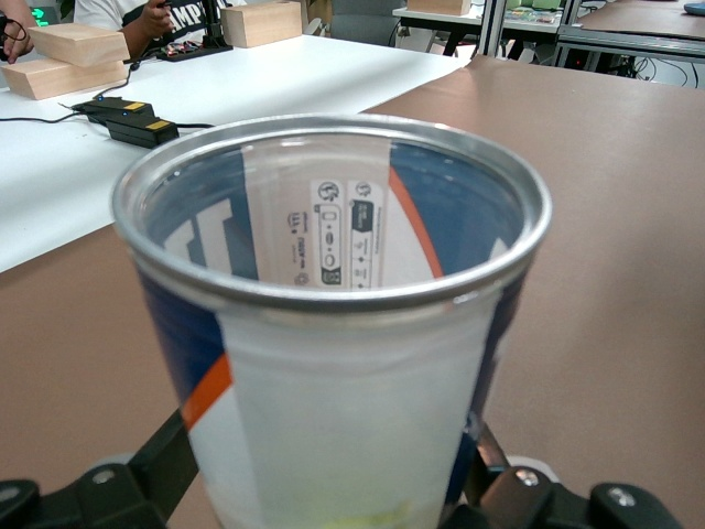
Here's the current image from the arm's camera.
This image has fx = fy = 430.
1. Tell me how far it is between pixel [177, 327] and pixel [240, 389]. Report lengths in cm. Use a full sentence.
As the crow flies, pixel [177, 327] to pixel [240, 389] is 1.7 centimetres.
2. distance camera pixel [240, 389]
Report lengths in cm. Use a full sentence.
Measured from the camera, pixel [240, 389] is 8.6 centimetres away.
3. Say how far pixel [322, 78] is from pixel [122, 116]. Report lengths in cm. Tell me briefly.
Straight-line distance, pixel [322, 78] to pixel [122, 116]: 42.6 centimetres.
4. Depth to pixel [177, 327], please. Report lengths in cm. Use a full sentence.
In camera coordinates, pixel [177, 327] has a depth of 8.3 centimetres.
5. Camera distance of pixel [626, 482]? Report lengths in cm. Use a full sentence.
Along the camera's viewing axis, pixel [626, 482] is 24.3 centimetres out.
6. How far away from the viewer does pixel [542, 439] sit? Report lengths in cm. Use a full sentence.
In this image, the depth of pixel [542, 439] is roughly 26.3 centimetres.
